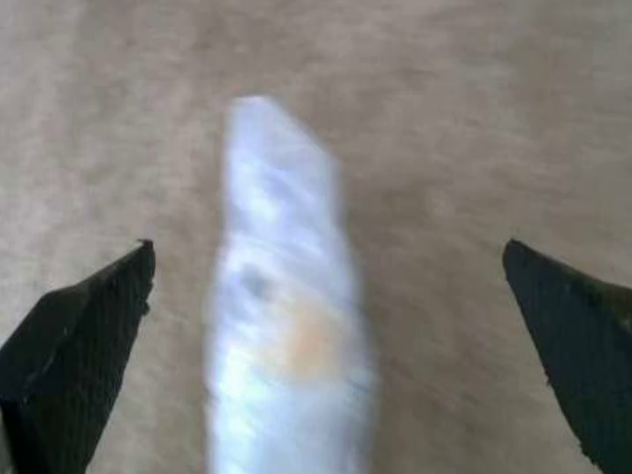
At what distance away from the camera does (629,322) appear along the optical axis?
0.086 meters

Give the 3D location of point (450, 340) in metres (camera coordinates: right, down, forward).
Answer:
(0.075, 0.044, 0.244)

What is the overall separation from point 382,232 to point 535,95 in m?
0.107

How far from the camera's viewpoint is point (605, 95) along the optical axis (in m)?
0.246

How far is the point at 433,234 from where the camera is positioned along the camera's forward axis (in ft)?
0.865

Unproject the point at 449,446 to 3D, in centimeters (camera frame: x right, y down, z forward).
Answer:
(7.1, 8.4, 22.9)

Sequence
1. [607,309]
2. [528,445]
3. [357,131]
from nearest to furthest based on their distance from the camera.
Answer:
[607,309], [528,445], [357,131]

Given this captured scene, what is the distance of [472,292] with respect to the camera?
245 millimetres

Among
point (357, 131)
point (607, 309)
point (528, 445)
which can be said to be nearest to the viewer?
point (607, 309)

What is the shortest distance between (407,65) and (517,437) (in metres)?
0.188

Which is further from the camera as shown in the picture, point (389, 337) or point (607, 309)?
point (389, 337)

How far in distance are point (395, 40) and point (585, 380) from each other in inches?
9.89

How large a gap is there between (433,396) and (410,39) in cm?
18.2

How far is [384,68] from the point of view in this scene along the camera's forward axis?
310mm

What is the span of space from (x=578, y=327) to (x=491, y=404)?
0.468 ft

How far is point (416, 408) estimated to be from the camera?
241mm

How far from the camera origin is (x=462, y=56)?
287mm

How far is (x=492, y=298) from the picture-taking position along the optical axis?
24.0 centimetres

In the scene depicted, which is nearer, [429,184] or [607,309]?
[607,309]

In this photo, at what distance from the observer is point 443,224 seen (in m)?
0.263

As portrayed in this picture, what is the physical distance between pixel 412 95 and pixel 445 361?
0.440 feet

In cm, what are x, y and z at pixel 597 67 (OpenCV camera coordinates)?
(15.8, -7.1, 25.1)

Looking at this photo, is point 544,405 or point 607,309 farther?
point 544,405
